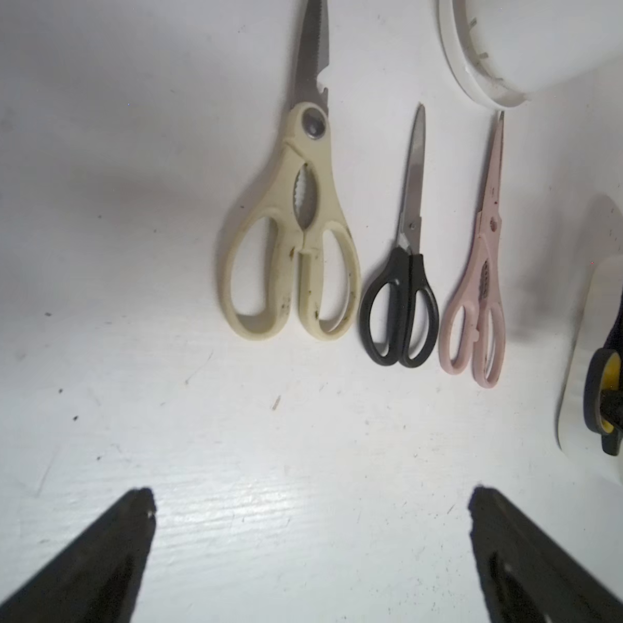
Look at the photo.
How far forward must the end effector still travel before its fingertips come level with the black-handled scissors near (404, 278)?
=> Approx. 15.2 centimeters.
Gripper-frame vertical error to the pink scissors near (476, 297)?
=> It's 3.2 centimeters down.
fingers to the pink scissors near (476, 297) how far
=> It measures 23.0 centimeters.
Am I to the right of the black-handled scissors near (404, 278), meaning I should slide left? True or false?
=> False.
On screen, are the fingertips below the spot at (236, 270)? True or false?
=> True.
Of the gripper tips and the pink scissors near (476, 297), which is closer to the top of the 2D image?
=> The pink scissors near (476, 297) is nearer the top of the 2D image than the gripper tips.
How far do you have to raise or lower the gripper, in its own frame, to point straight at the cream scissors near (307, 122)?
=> You'd move 8.5 centimeters up.
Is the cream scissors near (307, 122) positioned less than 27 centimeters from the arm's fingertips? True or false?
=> True.
